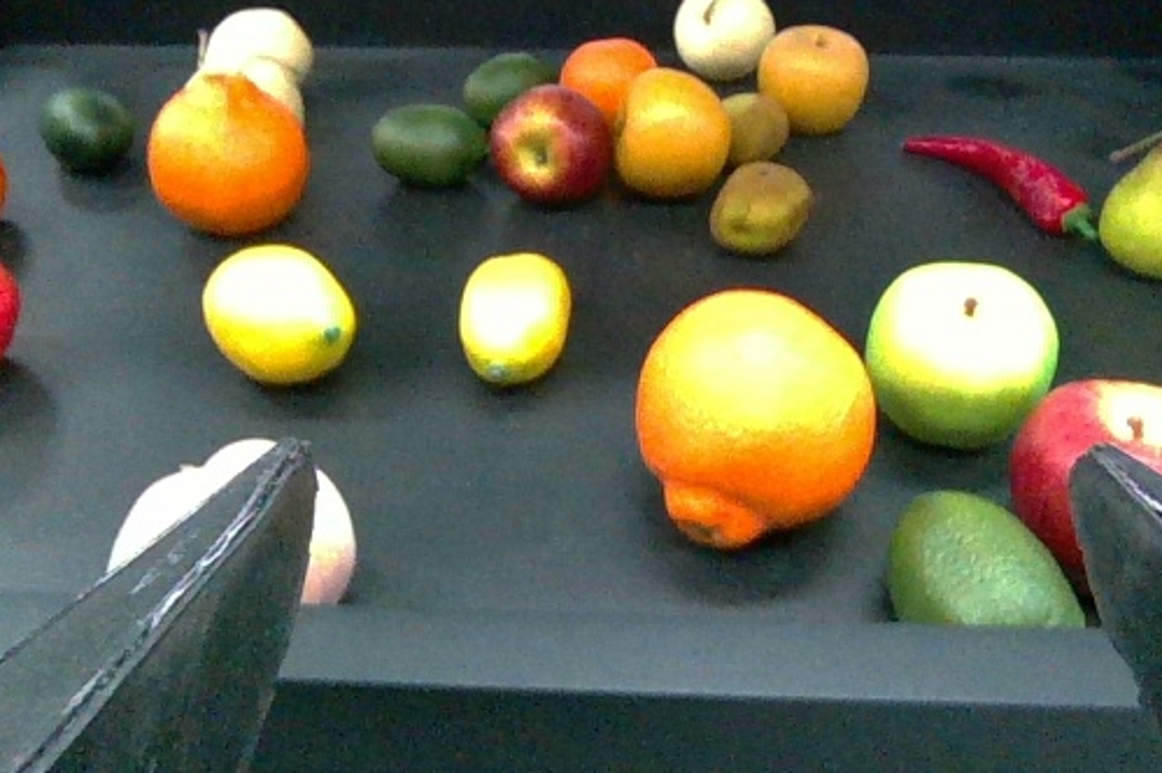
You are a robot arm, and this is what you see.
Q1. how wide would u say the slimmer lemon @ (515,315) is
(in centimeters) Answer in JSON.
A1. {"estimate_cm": 6.0}

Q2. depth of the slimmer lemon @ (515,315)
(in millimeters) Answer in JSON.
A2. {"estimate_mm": 474}

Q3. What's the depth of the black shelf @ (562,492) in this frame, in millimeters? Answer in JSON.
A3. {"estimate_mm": 416}

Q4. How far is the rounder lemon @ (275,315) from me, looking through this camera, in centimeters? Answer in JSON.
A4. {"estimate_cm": 45.3}

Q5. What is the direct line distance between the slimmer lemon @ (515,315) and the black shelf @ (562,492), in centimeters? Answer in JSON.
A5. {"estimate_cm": 10.0}

